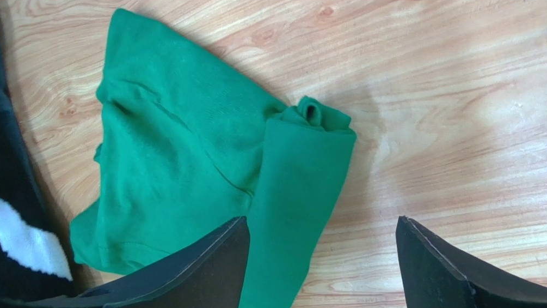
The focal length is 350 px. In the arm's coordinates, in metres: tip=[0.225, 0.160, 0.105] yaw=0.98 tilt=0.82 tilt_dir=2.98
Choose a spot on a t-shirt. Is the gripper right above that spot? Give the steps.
T-shirt: at (183, 156)
Where the gripper would land: (380, 192)
Gap right in the picture: about -0.151 m
Gap up in the picture: about 0.023 m
Picture right, in the arm's axes = (cos(yaw), sin(yaw)) = (cos(0.98), sin(0.98)) = (0.557, 0.830)
Picture up, in the arm's axes = (-sin(yaw), cos(yaw)) = (-0.830, 0.557)
Move = gap right * picture right + gap up * picture up = -0.151 * (0.557, 0.830) + 0.023 * (-0.830, 0.557) = (-0.103, -0.113) m
New position = tip + move = (0.225, 0.160) + (-0.103, -0.113) = (0.122, 0.047) m
Distance to move = sqrt((-0.103)^2 + (-0.113)^2) = 0.153 m
Lined up (within 0.02 m)? 0.153 >= 0.02, so no
